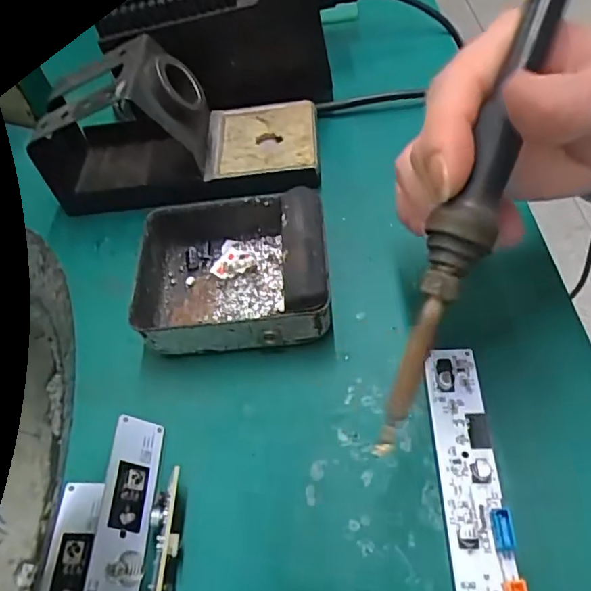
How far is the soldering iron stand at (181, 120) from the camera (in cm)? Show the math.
Edge pixels: (26, 147), (314, 113)
True span ~ 17.5 cm
Span in pixels = sqrt((314 - 26)**2 + (147 - 113)**2) = 290 px
Focal length ~ 540 px
Distance from the camera = focal length * true span / span in pixels = 540 * 17.5 / 290 = 32.6 cm
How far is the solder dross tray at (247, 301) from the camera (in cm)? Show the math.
Edge pixels: (134, 276), (329, 276)
True span ~ 9.8 cm
Span in pixels = 329 - 134 = 195 px
Distance from the camera = focal length * true span / span in pixels = 540 * 9.8 / 195 = 27.1 cm
